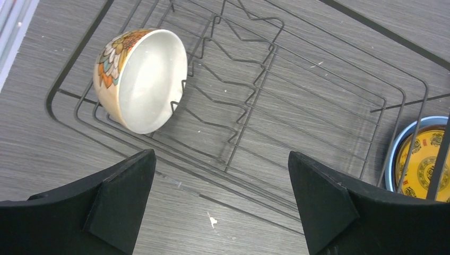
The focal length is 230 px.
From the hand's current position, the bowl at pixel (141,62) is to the left.
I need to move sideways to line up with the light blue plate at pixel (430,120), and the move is 33 centimeters right.
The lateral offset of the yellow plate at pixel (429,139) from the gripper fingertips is 33 centimeters right.
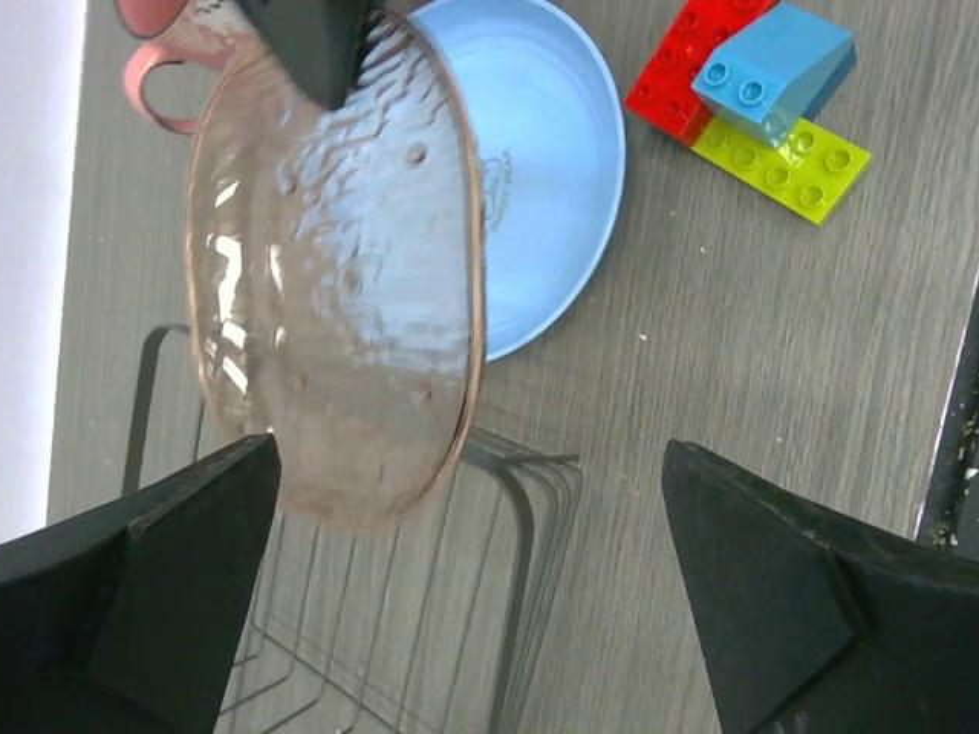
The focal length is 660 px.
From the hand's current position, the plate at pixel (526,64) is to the right.
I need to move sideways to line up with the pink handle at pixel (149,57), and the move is 18 centimeters left.
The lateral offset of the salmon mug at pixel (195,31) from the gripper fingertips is 14 centimeters left.
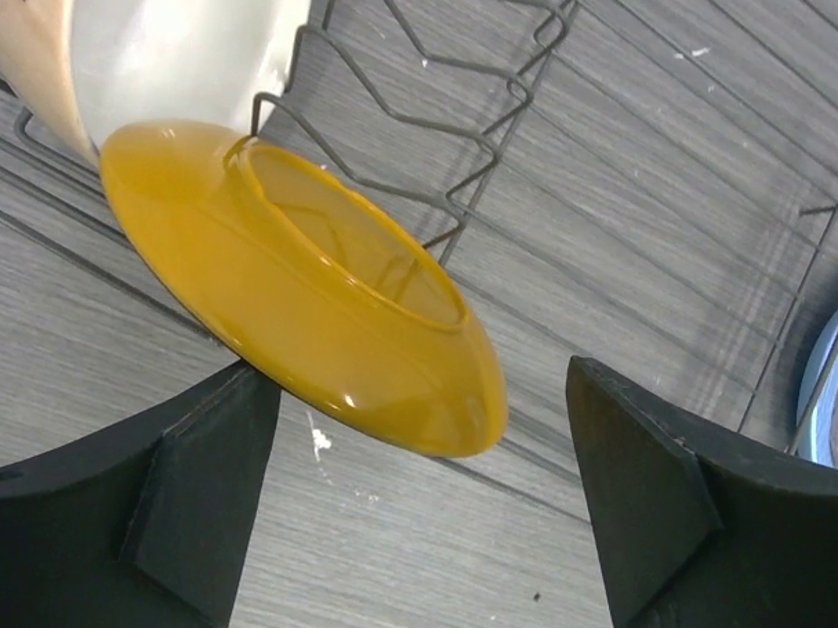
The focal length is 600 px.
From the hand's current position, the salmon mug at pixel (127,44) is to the left.
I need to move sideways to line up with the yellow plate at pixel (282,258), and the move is 3 centimeters left.
